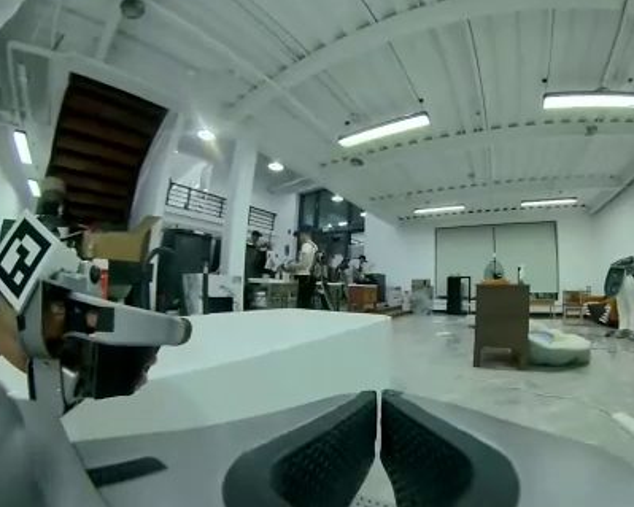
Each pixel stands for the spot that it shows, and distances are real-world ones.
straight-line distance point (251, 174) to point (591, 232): 23.2 feet
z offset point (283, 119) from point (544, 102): 5.7 feet
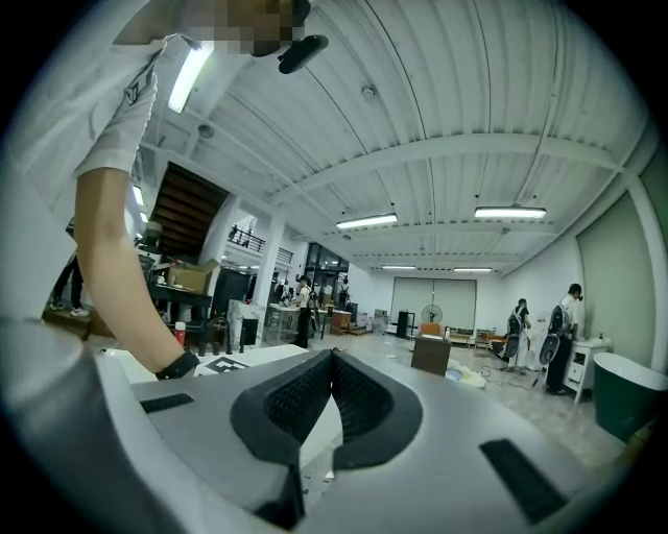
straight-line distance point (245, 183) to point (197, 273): 5.9 feet
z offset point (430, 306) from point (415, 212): 8.3 feet
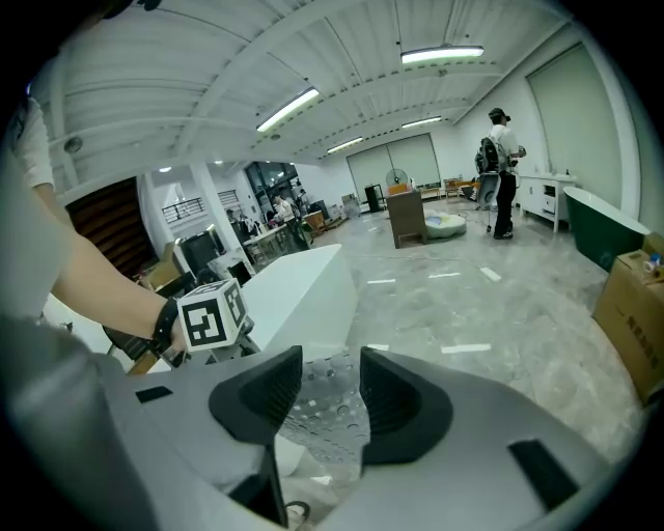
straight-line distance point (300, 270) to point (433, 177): 22.9 feet
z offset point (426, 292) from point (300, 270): 0.6 feet
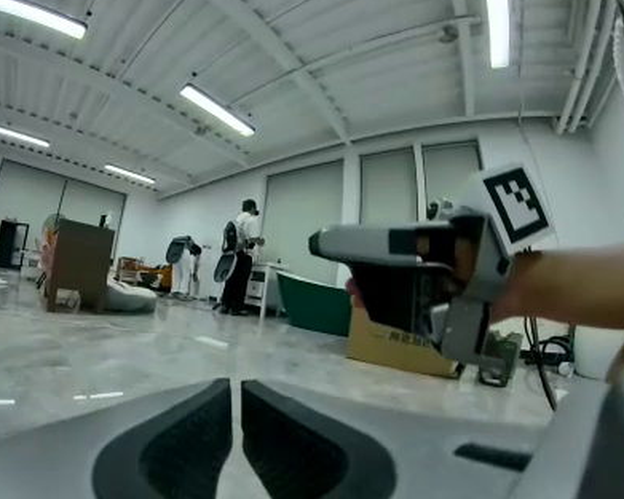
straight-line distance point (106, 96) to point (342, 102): 11.5 feet
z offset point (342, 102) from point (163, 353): 6.9 feet
